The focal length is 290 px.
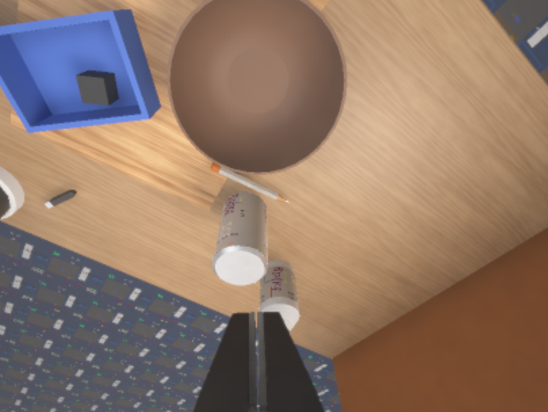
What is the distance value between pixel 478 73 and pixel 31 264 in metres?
2.212

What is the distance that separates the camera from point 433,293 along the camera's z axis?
1.850ft

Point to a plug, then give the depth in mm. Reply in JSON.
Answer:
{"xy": [61, 198], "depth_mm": 409}

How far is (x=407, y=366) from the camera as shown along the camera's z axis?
558mm

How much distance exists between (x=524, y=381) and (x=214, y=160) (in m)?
0.519

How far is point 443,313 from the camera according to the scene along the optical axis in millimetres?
556

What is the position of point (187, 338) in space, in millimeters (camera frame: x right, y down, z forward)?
(-654, 995, 2156)

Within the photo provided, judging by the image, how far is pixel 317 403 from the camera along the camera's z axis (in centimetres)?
7.8

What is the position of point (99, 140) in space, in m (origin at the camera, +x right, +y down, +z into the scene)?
(-0.226, -0.084, 0.373)

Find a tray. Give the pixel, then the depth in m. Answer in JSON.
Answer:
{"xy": [56, 63], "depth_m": 0.319}

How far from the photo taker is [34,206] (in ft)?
1.408

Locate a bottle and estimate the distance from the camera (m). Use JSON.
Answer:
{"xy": [280, 292], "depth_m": 0.447}

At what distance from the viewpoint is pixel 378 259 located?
509mm

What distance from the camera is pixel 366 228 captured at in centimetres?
47.0

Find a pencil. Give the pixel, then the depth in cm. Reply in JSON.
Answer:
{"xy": [246, 182], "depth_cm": 40.3}

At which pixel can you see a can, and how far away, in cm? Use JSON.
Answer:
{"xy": [242, 240], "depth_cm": 33.4}

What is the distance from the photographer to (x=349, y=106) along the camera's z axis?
0.362 m

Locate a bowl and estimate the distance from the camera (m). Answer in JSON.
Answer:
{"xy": [256, 79], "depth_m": 0.335}

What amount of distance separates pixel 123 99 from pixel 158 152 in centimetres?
7.3
